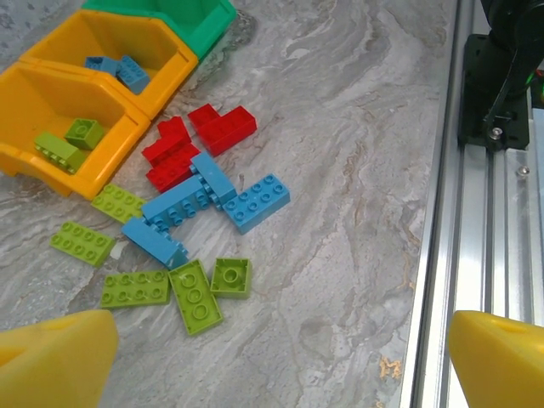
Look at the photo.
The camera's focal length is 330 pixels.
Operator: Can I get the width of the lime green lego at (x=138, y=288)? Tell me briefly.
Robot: 31 millimeters, roughly.
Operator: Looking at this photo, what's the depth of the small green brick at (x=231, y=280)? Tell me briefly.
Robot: That's 308 millimeters.
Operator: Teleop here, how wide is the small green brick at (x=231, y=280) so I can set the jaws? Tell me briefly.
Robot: About 35 millimeters, judging by the image.
